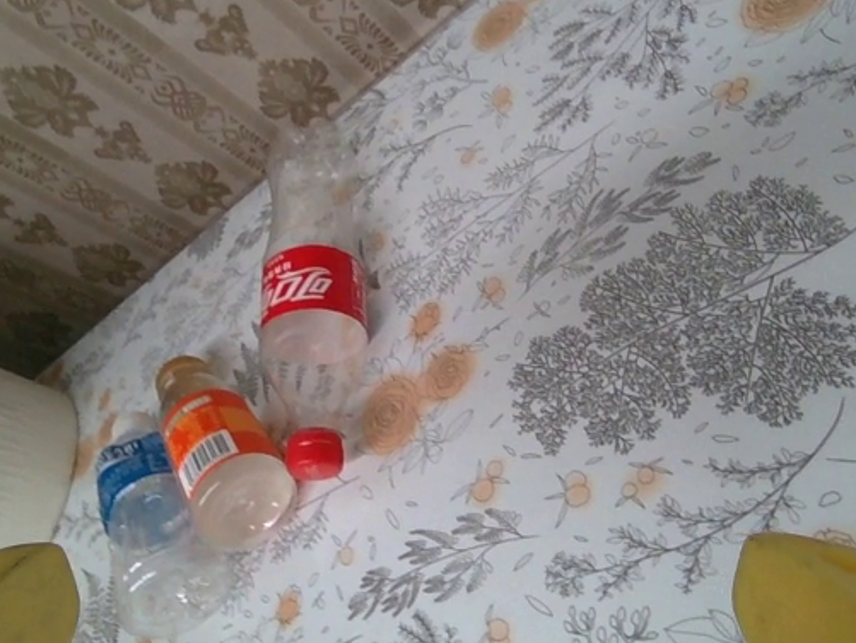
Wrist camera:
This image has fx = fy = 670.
> After a vertical cut through the gripper's center, which piece, left or right, should I keep to hold on to the red cap at (313, 448)?
left
> Would panning the wrist camera slightly left bring the orange-labelled bottle at (238, 483) nearer the image centre?
yes
